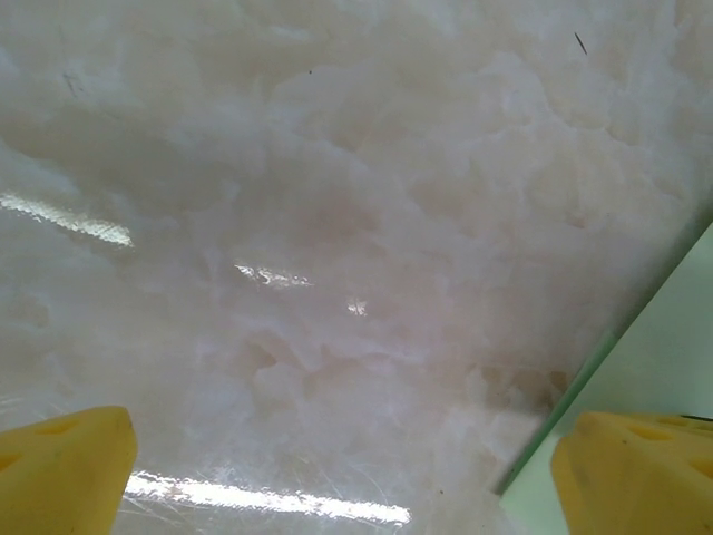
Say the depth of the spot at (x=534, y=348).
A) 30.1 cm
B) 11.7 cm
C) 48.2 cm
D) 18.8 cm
D
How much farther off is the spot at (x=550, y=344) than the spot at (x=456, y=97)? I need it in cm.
2.5 cm
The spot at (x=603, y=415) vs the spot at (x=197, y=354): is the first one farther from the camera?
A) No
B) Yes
A
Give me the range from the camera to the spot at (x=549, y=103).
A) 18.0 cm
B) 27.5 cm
A
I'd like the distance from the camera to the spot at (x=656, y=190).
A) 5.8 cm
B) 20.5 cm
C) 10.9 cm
B
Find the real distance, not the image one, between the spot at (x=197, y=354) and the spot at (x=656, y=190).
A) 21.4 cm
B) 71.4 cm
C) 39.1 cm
A
